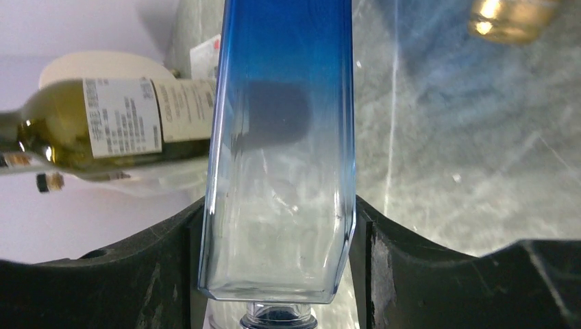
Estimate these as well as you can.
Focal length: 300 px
**Question:** Measure the straight-line distance from the spot at pixel (138, 100) to the spot at pixel (113, 127). Use mm. No need to be exact.
**Answer:** 27

**Question:** How far away from the viewer does the spot at pixel (325, 94) sit? Use mm. No need to be exact.
**Answer:** 121

**Question:** If I'm looking through this camera, how far away is the spot at pixel (412, 114)? Use mm. No need to be exact.
**Answer:** 191

**Question:** Which has more distance from the camera: the spot at pixel (460, 197) or the spot at pixel (113, 127)?
**Answer:** spot at pixel (113, 127)

**Question:** The spot at pixel (335, 49) from the spot at pixel (460, 197), distance? Use mm. No need to be exact.
**Answer:** 114

**Question:** Depth to the spot at pixel (138, 100), please. Use mm. No need to be exact.
**Answer:** 217

